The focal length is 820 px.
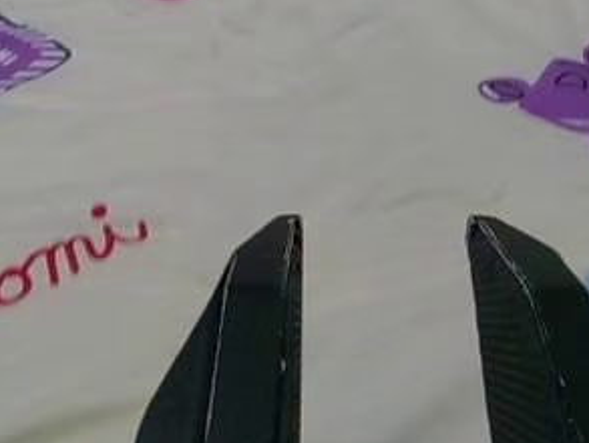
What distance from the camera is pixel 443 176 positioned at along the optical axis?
341 mm

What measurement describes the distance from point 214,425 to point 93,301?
0.808ft

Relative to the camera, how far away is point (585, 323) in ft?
0.283

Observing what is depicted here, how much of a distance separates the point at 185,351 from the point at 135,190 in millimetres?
286

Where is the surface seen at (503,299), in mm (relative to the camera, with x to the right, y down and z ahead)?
(25, 9, 99)

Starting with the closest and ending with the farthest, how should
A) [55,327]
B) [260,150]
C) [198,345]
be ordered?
1. [198,345]
2. [55,327]
3. [260,150]

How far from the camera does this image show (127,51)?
462 mm

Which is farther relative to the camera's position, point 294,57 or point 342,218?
point 294,57

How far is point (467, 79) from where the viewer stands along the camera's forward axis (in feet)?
1.288

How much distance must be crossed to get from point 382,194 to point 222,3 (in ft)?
0.685

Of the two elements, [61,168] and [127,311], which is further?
[61,168]

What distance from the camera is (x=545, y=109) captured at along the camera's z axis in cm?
36.1

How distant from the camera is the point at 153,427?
0.077m

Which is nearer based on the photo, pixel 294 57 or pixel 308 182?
pixel 308 182

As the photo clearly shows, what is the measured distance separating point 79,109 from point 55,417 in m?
0.192

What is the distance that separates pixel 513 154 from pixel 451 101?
5.2cm

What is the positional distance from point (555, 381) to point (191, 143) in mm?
319

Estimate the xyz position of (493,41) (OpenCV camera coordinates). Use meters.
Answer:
(0.102, -0.091, 0.413)

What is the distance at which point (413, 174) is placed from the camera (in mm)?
346

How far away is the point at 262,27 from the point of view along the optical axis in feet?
1.510

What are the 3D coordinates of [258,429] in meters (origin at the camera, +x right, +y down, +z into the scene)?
(-0.003, 0.018, 0.075)

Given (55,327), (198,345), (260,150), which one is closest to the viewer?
(198,345)

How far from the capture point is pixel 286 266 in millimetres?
93
